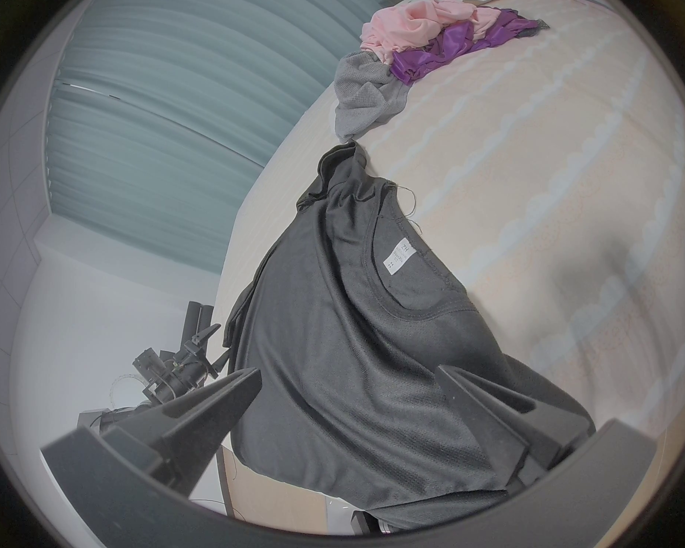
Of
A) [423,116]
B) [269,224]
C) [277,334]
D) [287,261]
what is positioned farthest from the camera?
[269,224]

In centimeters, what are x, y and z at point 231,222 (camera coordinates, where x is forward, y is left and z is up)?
(175.4, 113.6, 53.1)

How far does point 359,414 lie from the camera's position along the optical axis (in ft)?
0.469

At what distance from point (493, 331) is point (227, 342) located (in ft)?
1.708

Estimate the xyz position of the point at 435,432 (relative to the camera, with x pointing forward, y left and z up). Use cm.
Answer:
(9.7, -6.2, -10.6)

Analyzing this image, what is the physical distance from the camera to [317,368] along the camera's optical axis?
0.199 meters

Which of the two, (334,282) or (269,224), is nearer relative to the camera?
(334,282)

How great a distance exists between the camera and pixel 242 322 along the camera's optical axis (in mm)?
414

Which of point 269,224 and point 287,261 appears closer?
point 287,261

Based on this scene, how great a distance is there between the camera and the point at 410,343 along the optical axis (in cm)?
12.2

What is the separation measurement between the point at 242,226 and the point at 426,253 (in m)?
0.957

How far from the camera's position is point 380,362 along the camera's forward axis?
0.465 feet

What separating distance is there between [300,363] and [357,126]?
0.374m

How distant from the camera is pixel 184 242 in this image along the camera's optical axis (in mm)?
1774

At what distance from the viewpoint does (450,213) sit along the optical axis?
0.479ft

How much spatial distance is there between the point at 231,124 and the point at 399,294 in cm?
166.7

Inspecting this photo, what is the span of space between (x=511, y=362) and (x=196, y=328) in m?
2.572

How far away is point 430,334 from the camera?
4.47 inches

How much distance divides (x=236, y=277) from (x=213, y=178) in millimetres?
1327

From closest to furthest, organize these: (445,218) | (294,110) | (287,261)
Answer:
(445,218) → (287,261) → (294,110)

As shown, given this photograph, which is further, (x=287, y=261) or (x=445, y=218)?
(x=287, y=261)

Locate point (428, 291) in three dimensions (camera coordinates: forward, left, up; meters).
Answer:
(0.139, -0.066, -0.013)

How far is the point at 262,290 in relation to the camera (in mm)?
380
